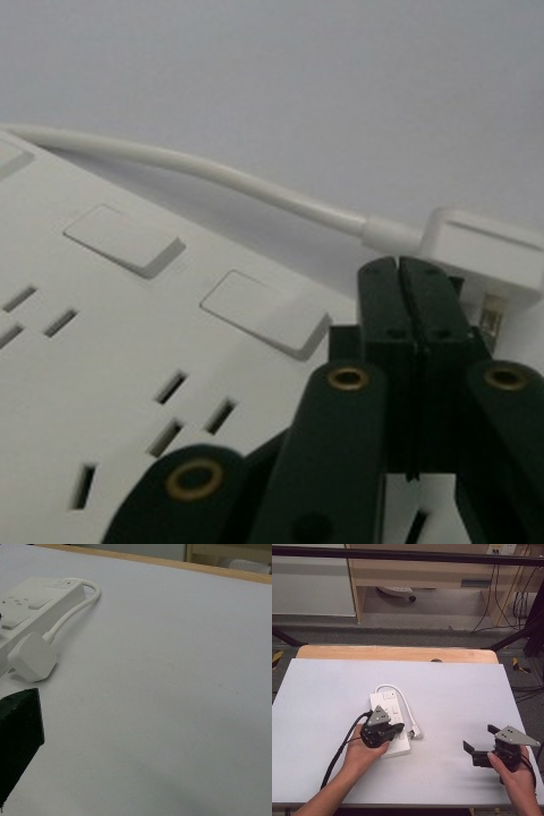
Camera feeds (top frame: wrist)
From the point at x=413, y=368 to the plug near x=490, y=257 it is six centimetres.
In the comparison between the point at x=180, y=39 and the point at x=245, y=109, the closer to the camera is the point at x=245, y=109.
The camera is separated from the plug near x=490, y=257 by twelve centimetres.
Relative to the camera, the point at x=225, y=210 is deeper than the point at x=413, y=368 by ten centimetres.
